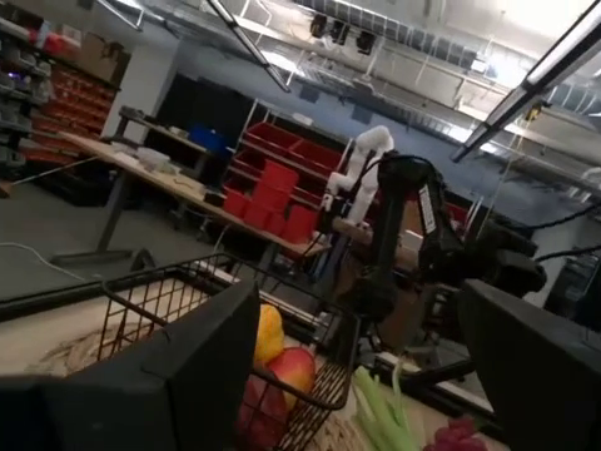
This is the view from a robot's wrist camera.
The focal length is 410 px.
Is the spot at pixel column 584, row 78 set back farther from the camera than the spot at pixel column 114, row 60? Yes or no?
No

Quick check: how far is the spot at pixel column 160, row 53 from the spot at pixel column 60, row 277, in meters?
3.90

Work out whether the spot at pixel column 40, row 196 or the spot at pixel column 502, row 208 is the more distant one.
spot at pixel column 502, row 208

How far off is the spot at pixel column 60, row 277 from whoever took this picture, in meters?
2.55

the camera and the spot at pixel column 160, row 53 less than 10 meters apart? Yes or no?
Yes

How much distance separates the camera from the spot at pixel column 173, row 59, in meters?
5.46

